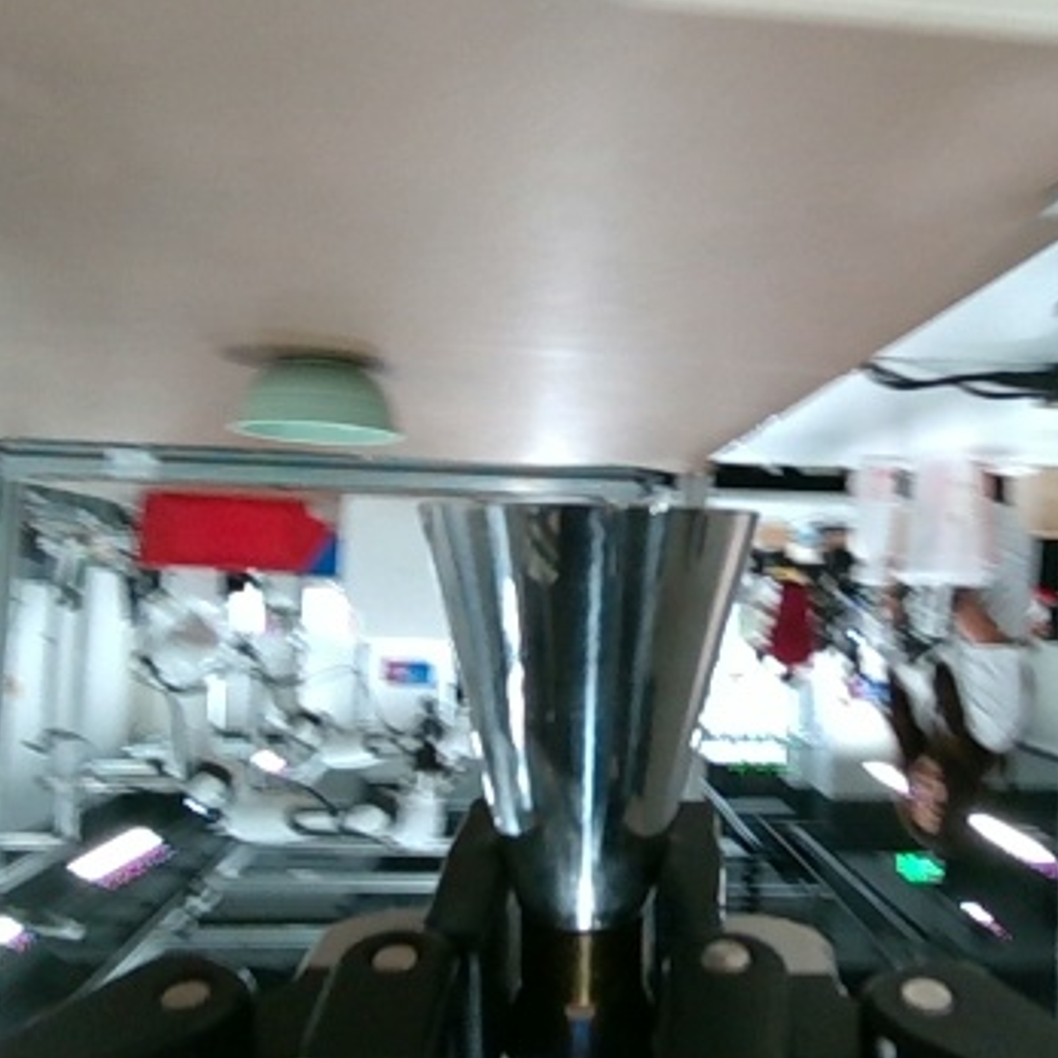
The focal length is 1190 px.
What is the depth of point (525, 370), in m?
0.979
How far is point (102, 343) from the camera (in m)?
0.906
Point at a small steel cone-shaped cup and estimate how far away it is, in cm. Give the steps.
Position in the image: (586, 608)
Endpoints: (573, 928), (587, 507)
Size in pixels = √((587 − 573)² + (928 − 507)²) = 421 px
True size ≈ 4.7 cm
Depth = focal length × true size ÷ size in pixels = 1190 × 4.7 ÷ 421 = 13.3 cm
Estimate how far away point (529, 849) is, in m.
0.133
